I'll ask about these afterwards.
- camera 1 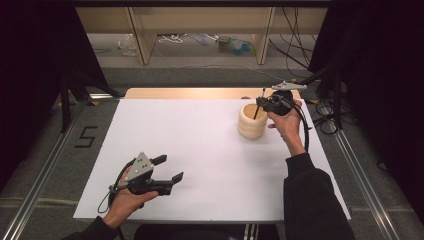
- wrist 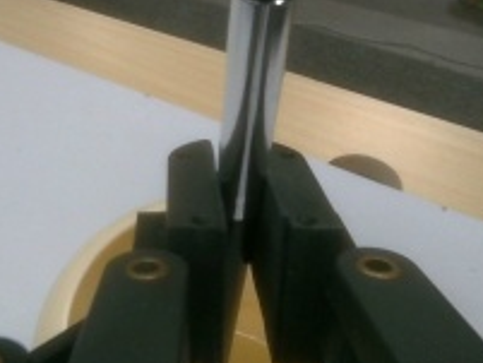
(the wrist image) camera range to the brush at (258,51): 7.5 centimetres.
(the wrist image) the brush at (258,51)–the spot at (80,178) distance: 25.4 centimetres.
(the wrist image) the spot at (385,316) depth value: 6.4 centimetres.
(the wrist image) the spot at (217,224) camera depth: 7.7 centimetres.
